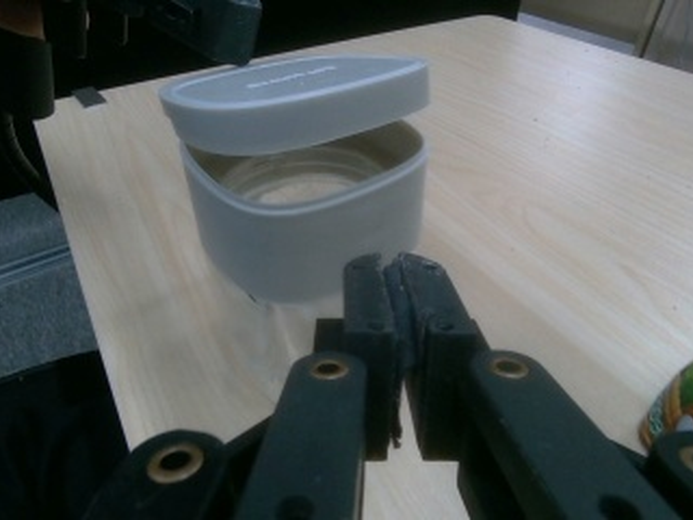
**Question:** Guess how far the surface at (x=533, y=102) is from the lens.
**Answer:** Approximately 42.0cm.

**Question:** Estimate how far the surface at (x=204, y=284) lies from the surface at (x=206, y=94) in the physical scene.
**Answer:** That's roughly 12.8cm.

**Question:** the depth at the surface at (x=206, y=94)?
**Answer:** Looks like 15.0cm.

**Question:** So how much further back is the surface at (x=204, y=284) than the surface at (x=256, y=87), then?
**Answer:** By about 9.8cm.

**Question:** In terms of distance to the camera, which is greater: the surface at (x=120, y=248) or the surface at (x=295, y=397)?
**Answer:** I'd go with the surface at (x=120, y=248).

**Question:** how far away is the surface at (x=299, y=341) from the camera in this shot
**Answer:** The surface at (x=299, y=341) sits about 22.0cm away.

